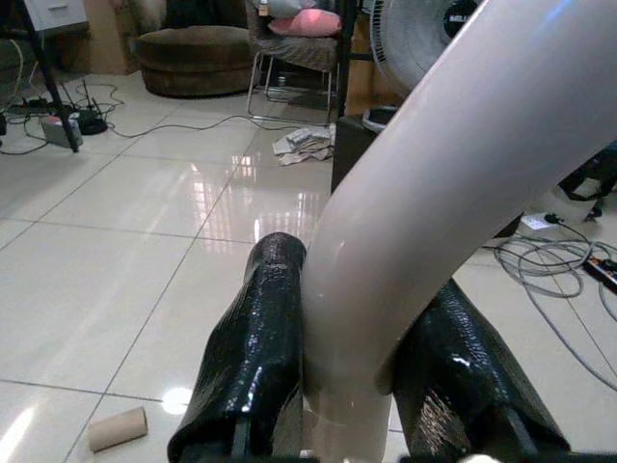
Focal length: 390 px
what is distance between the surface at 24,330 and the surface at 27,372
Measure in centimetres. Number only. 11.8
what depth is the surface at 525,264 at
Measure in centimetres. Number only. 108.2
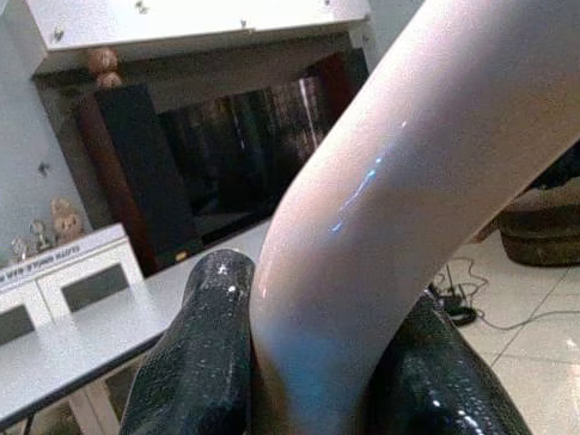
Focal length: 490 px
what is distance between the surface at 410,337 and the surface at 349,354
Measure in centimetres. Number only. 1.1
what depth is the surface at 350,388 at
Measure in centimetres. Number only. 6.6
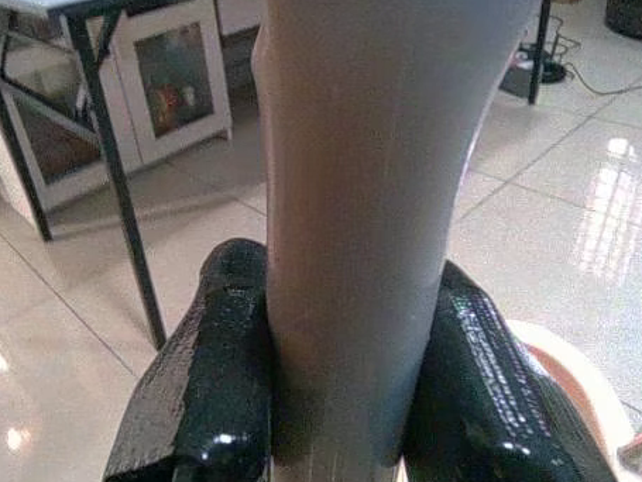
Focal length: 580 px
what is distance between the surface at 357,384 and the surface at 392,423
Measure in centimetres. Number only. 1.1
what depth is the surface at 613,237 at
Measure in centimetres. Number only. 124.7
